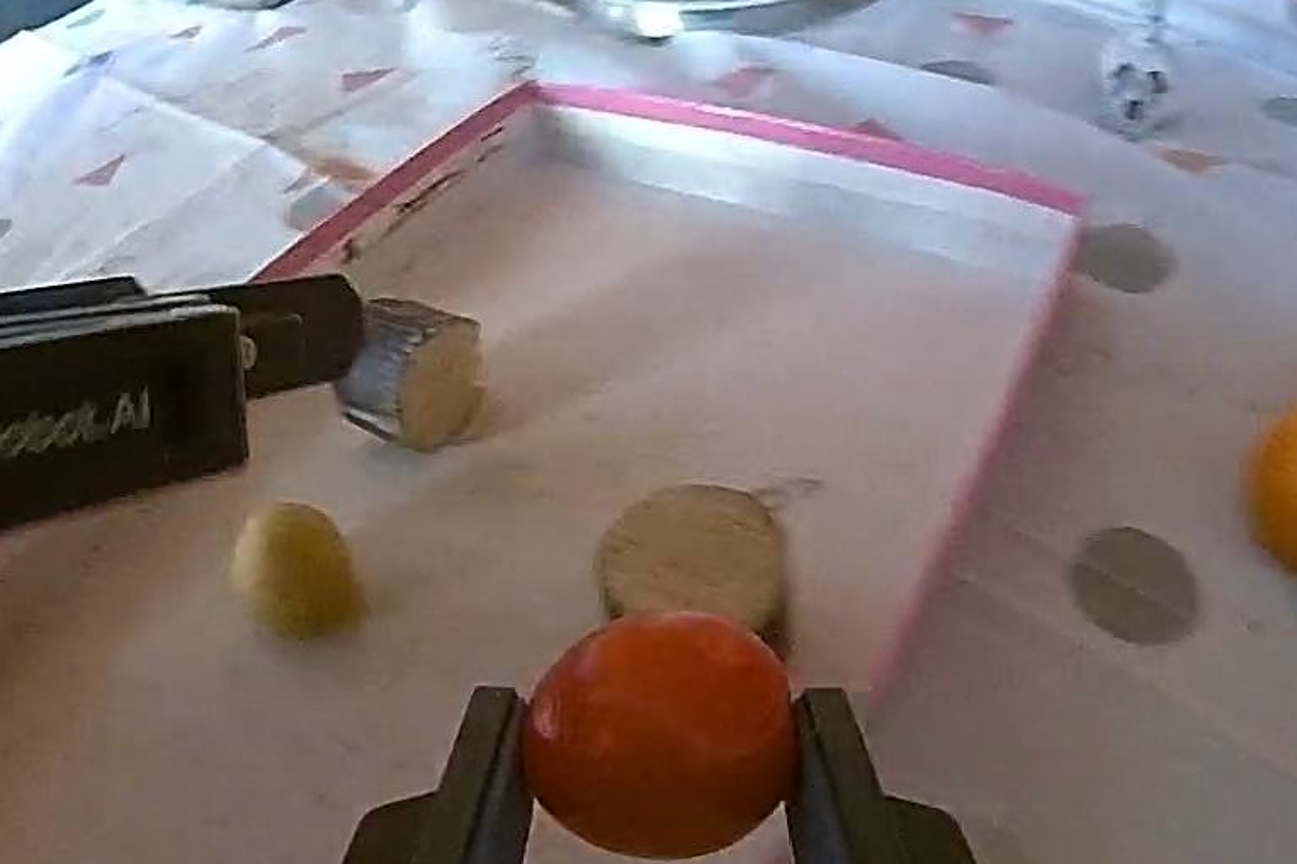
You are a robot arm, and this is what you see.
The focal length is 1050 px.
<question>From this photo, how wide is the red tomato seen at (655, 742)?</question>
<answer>29mm</answer>
